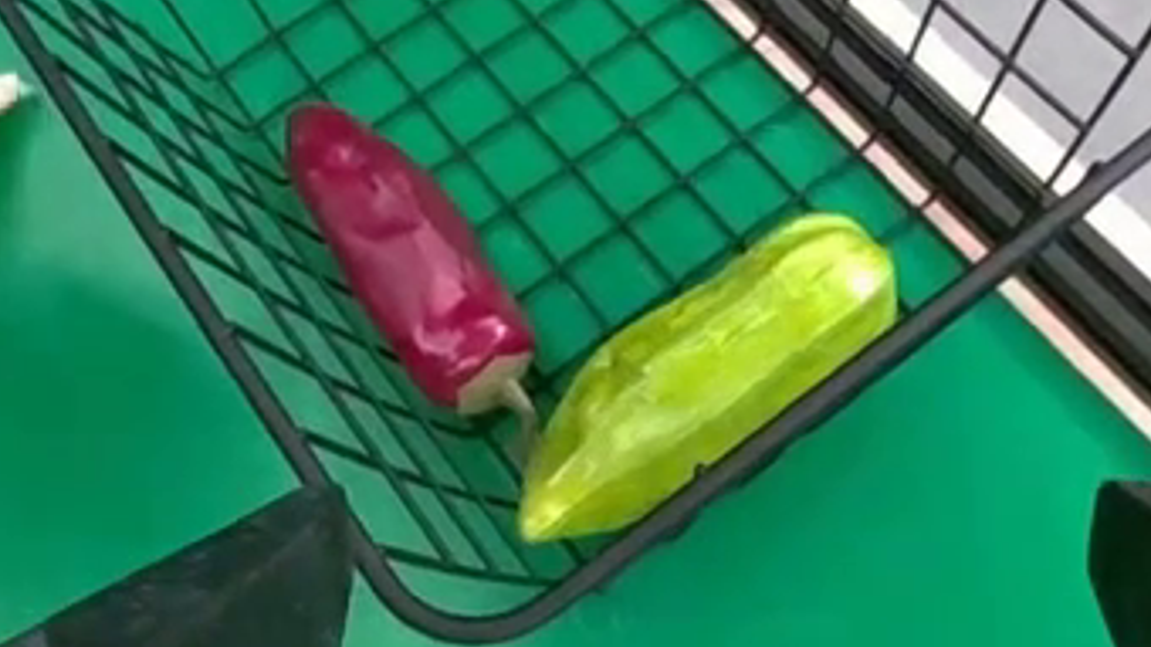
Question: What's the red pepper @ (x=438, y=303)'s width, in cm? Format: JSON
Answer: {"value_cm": 3.9}

